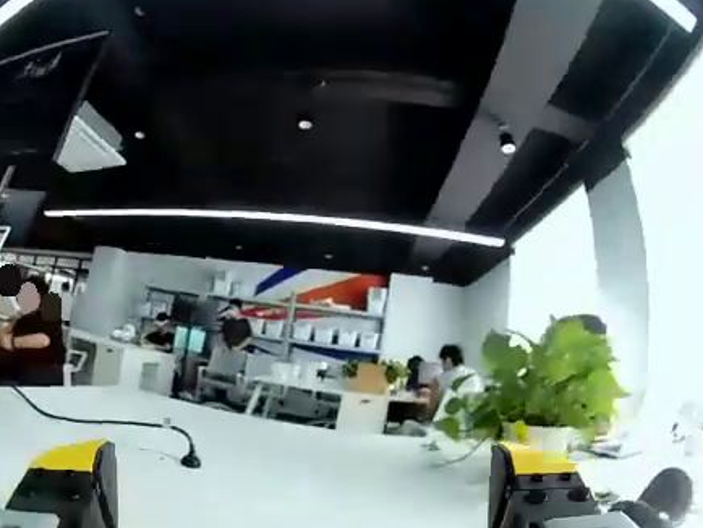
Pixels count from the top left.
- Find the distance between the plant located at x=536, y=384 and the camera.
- Its depth is about 0.581 metres.
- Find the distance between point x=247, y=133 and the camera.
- Its depth is about 2.914 metres.
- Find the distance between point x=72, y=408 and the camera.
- Its depth is about 0.520 metres.
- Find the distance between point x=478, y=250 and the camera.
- Its depth is about 4.456 metres.
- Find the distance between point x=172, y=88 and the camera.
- Its depth is about 2.298 metres.
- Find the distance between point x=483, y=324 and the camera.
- Its depth is about 4.304 metres.
